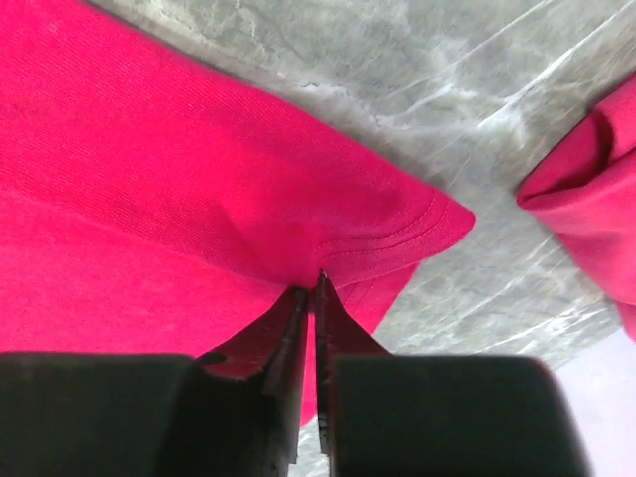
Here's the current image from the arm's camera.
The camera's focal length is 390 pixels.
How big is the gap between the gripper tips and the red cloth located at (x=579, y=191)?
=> about 10.0 centimetres
